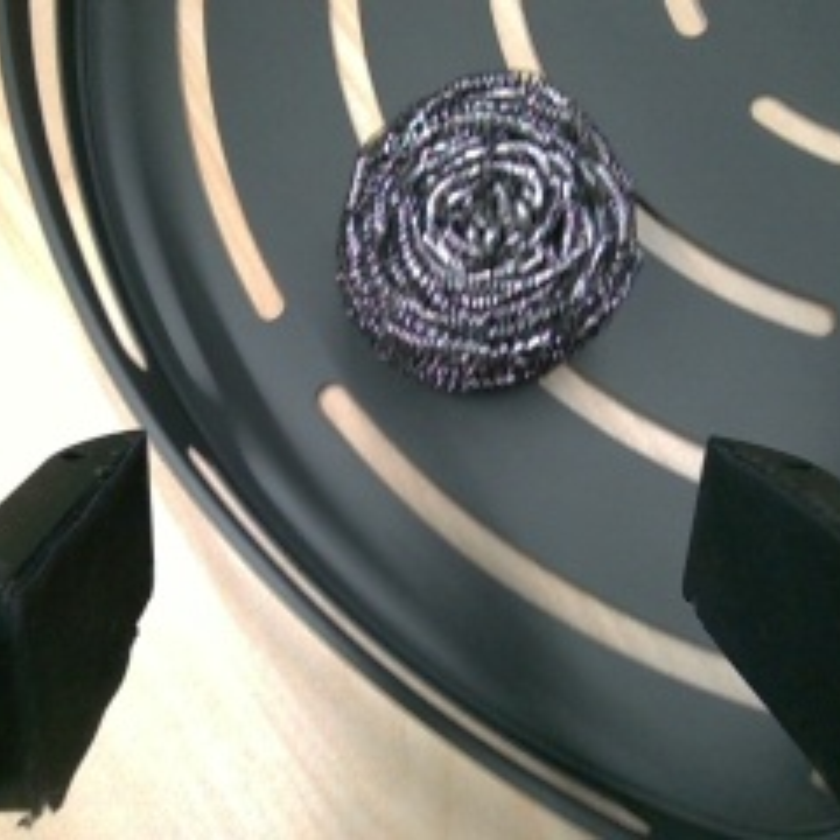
[request] width of the steel scourer, in cm?
[reply] Probably around 5.6 centimeters.
[request] Need depth of the slotted corner tray from the camera. In cm, please.
[reply] The slotted corner tray sits about 17.4 centimeters away.
[request] Along the viewing direction, how far away is the steel scourer, in cm?
[reply] 13.6 centimeters or so.
